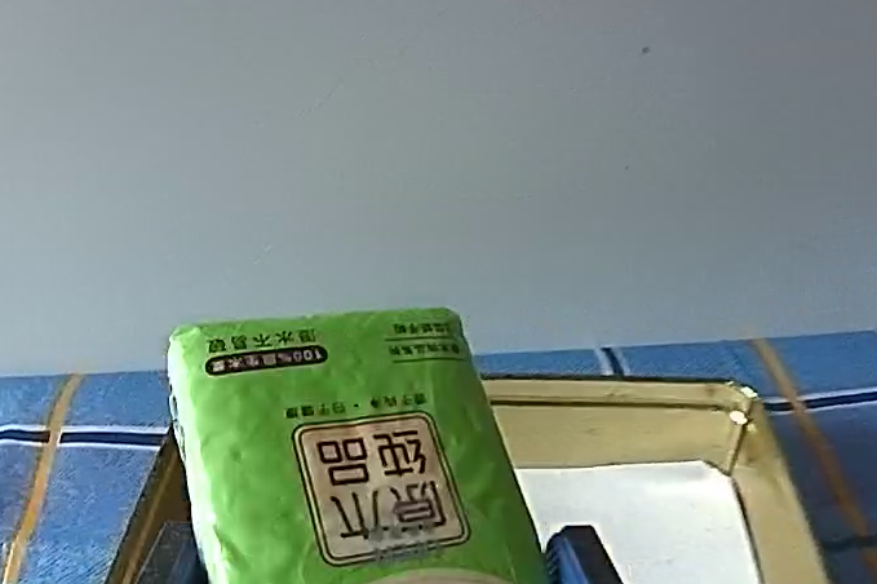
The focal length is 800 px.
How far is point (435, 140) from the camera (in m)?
0.293
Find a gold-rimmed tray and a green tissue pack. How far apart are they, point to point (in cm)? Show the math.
Gold-rimmed tray: at (800, 547), depth ≈ 19.5 cm
Green tissue pack: at (367, 534), depth ≈ 9.5 cm
Difference in the image plane ≈ 12.6 cm
Depth difference = 19.5 - 9.5 = 10.0 cm
Distance = √(difference in the image plane² + depth difference²) = √(12.6² + 10.0²) = 16.1 cm
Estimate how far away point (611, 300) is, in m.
0.334
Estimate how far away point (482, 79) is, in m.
0.279
